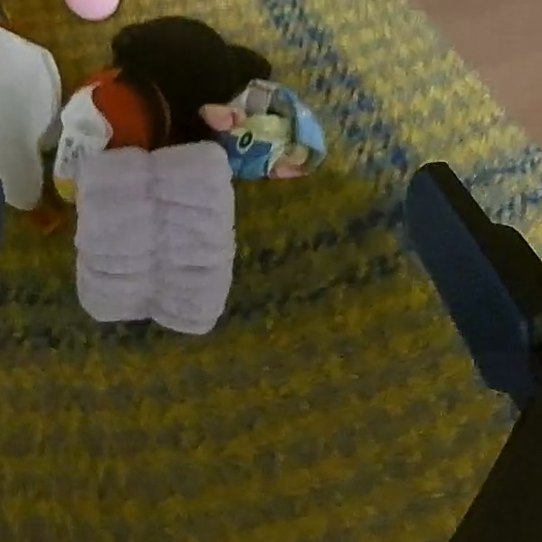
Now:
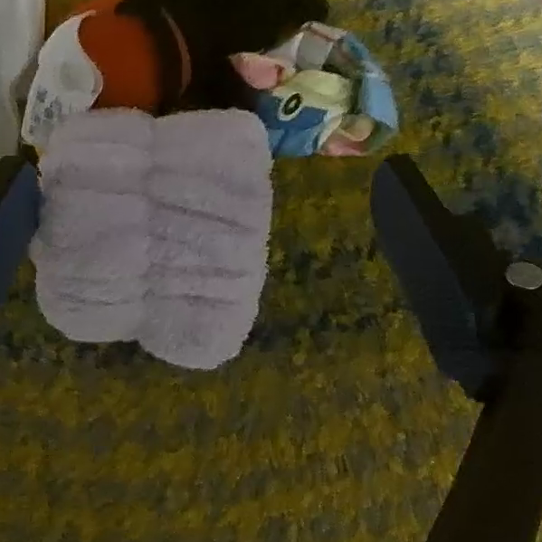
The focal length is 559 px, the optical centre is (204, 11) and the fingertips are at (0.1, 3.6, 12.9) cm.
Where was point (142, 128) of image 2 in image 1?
[142, 159]
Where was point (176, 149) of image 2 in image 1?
[168, 167]
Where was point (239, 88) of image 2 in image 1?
[206, 130]
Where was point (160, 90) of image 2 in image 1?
[151, 134]
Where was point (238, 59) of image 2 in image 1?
[203, 110]
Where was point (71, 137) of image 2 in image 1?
[93, 167]
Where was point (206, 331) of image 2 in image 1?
[199, 299]
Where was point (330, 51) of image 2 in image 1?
[270, 99]
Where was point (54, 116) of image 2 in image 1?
[79, 156]
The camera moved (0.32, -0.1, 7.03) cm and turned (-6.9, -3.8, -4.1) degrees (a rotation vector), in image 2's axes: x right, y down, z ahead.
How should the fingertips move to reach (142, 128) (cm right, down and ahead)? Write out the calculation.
Match in image 1: (142, 159)
Lens distortion: small
Corrected for the turn = (142, 159) rotated by (6.9, 3.8, 4.1) degrees = (173, 85)
Shift in y = 85 - 128 = -43 px
Pixels from centre = 85 - 11 = 74 px
Depth = (focal length * move down - pixels from centre * move ahead) / shift = (559 * (-0.1) - 74 * 7.03) / (-43) = (-55.9 - 520.22) / (-43) = -576.12 / (-43) = 13.4 cm
Right of the camera = (x - centre x) * depth / focal length = (142 - 204) * 13.4 / 559 = -1.5 cm
Down from the camera = (y - centre y) * depth / focal length = (128 - 11) * 13.4 / 559 = 2.8 cm
From the fingertips = (right, down, depth) - fingertips = (-1.5, 2.8, 13.4) - (0.1, 3.6, 12.9) = (-1.6, -0.8, 0.5) cm
Would the fingertips close on that exact spot? maybe
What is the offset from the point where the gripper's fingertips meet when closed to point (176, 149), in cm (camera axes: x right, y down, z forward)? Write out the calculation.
Match in image 1: (168, 167)
Lens distortion: too large to triangulate
Estimated depth ~ 12.6 cm
Right of the camera = (x - centre x) * depth / focal length = (176 - 204) * 12.6 / 559 = -0.6 cm
Down from the camera = (y - centre y) * depth / focal length = (149 - 11) * 12.6 / 559 = 3.1 cm
From the fingertips = (right, down, depth) - fingertips = (-0.6, 3.1, 12.6) - (0.1, 3.6, 12.9) = (-0.7, -0.5, -0.3) cm
Would the fingertips close on that exact spot? yes
